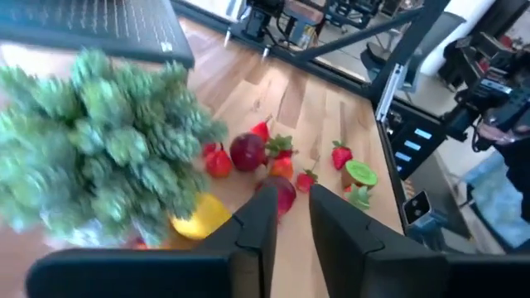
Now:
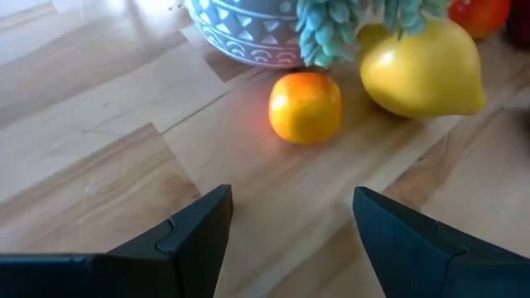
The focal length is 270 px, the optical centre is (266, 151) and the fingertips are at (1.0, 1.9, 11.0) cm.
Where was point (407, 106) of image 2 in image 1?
[197, 236]
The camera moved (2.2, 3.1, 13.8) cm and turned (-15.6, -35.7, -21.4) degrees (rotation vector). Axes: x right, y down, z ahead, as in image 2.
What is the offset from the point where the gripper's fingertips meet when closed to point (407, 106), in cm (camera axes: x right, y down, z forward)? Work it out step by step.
Same point in image 1: (197, 236)
Lens distortion: small
With the camera's turn undone = (197, 236) rotated by (15.6, 35.7, 21.4) degrees = (355, 162)
Parallax in y = 162 − 106 = 56 px
Pixels from centre = 162 − 151 = 11 px
Depth = (focal length × move down − pixels from centre × move ahead) / parallax = (270 × 3.1 − 11 × 13.8) / 56 = (837 − 151.8) / 56 = 685.2 / 56 = 12.2 cm
Right of the camera = (x − centre x) × depth / focal length = (407 − 266) × 12.2 / 270 = 6.4 cm
Down from the camera = (y − centre y) × depth / focal length = (106 − 151) × 12.2 / 270 = -2.0 cm
From the fingertips = (right, down, depth) − fingertips = (6.4, -2.0, 12.2) − (1.0, 1.9, 11.0) = (5.4, -3.9, 1.2) cm
If I closed now, would that point be between the fingertips? no
